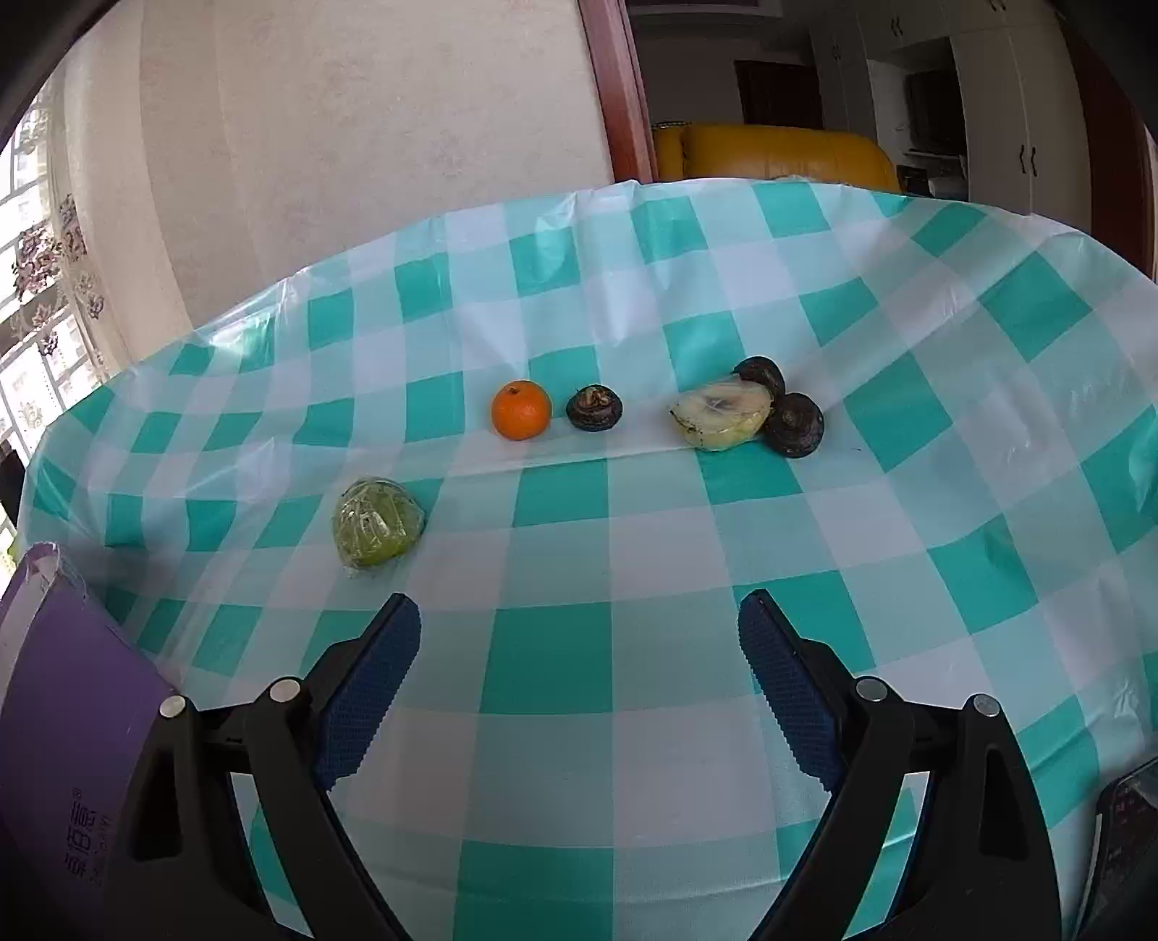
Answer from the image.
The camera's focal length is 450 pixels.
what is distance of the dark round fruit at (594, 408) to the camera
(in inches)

about 12 inches

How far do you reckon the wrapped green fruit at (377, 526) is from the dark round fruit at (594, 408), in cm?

about 16 centimetres

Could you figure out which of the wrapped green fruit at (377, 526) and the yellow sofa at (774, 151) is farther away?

the yellow sofa

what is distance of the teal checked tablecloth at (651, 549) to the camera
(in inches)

about 9 inches

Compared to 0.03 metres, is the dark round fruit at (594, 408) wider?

yes

